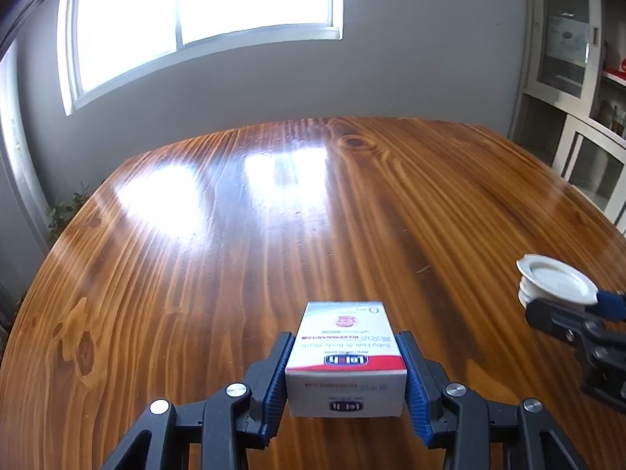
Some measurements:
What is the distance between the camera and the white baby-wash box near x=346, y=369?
approx. 9.5 cm
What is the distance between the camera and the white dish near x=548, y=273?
approx. 14.3 cm
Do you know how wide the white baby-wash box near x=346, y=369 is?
approx. 4.5 cm
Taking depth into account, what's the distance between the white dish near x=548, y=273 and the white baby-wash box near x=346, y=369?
approx. 14.9 cm
